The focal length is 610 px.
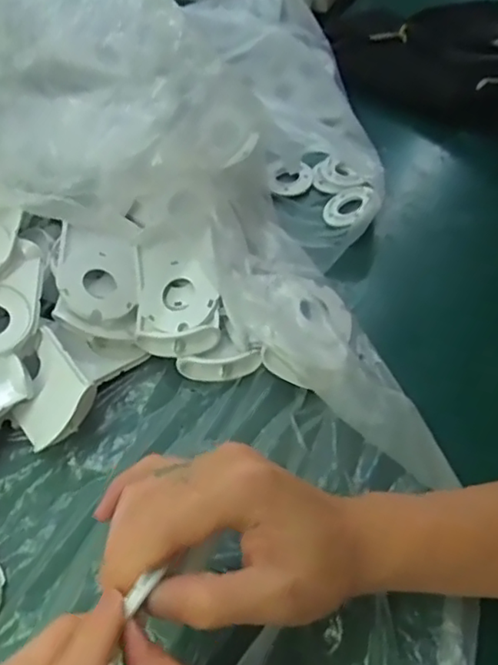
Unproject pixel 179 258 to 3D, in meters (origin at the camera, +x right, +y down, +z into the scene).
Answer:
(-0.048, -0.051, 0.421)

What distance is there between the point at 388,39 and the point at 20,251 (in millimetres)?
400

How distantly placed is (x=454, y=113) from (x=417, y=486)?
13.76 inches

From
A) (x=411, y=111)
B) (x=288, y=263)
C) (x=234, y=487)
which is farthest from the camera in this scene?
(x=411, y=111)

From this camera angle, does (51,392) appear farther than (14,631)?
Yes

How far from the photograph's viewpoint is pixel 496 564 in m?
0.286

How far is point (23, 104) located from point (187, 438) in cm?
27.4

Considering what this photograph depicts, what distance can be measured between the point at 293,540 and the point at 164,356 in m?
0.196

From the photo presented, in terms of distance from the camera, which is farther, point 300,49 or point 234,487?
point 300,49

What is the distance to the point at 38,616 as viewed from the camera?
329mm

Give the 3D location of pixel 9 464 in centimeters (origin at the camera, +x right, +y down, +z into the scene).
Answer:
(-15.3, 8.4, 38.4)

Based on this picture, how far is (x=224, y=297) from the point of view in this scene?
39.7cm

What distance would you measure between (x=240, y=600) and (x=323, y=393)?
0.565 ft

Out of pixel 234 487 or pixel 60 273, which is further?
pixel 60 273

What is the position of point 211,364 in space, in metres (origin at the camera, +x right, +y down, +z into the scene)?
(-0.025, 0.021, 0.404)

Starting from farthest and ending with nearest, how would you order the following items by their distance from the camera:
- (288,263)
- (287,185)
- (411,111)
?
(411,111) > (287,185) > (288,263)

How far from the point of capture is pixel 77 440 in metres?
0.388

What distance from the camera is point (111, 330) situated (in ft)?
1.352

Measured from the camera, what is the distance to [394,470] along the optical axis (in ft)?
1.194

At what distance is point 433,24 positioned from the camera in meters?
0.607

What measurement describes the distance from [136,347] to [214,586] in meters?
0.216

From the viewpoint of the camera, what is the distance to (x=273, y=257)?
1.536ft

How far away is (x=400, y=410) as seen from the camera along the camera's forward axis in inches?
14.89
